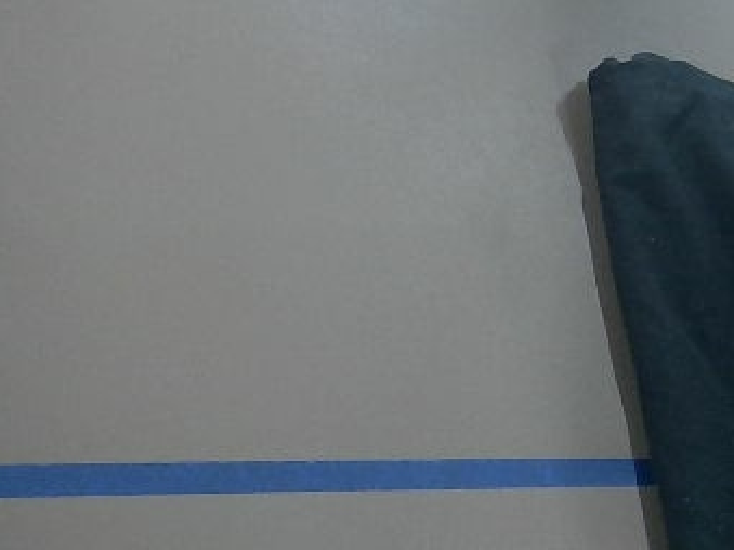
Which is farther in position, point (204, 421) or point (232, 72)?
point (232, 72)

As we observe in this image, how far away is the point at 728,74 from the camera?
44.7 centimetres

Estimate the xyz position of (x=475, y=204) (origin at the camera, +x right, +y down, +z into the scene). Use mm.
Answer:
(41, -27, 386)

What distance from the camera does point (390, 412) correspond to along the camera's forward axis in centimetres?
35.2

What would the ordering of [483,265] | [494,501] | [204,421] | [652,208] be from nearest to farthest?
1. [204,421]
2. [494,501]
3. [483,265]
4. [652,208]

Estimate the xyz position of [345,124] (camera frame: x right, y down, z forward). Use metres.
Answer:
(-0.008, -0.057, 0.377)

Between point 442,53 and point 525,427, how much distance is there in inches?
5.88

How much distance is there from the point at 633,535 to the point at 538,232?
11.6 cm

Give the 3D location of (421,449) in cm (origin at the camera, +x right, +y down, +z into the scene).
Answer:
(1.9, 6.0, 35.1)

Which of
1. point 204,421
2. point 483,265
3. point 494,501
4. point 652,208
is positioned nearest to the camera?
point 204,421

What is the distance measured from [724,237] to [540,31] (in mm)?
112

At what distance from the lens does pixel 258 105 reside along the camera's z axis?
1.205ft

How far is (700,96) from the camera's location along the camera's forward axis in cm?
43.1

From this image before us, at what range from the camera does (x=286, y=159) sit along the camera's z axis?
1.198 feet

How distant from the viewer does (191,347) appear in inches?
13.16

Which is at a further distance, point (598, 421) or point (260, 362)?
point (598, 421)

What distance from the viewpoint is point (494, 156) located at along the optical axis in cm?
39.5

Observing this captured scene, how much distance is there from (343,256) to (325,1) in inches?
4.10

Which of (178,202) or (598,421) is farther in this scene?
(598,421)

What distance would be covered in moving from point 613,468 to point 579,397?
0.093 feet

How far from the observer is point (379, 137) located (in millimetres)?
380

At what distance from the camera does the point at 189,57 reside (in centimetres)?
36.3

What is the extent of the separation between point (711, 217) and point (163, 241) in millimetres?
219
